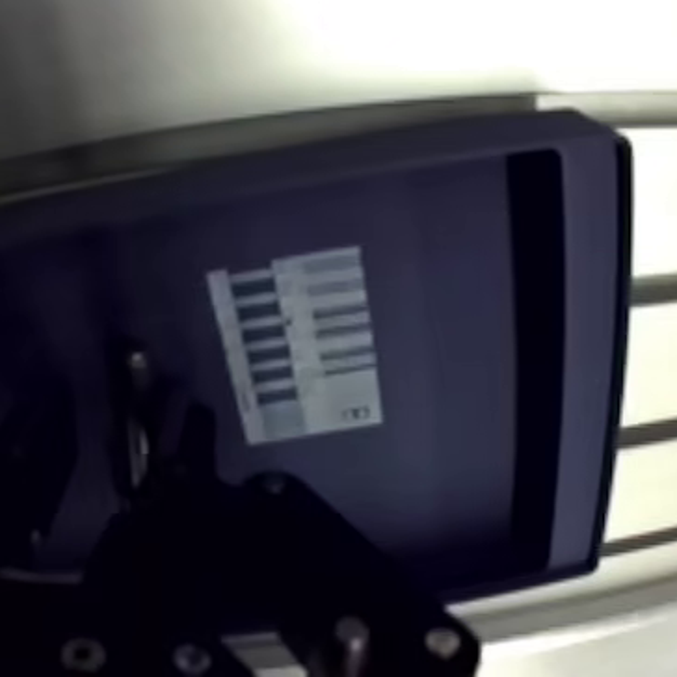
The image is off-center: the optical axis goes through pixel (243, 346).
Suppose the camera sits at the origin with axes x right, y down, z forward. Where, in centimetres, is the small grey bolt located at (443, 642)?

2.7, 4.1, 8.9

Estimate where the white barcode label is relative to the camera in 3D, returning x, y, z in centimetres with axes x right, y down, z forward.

1.0, -1.0, 16.8

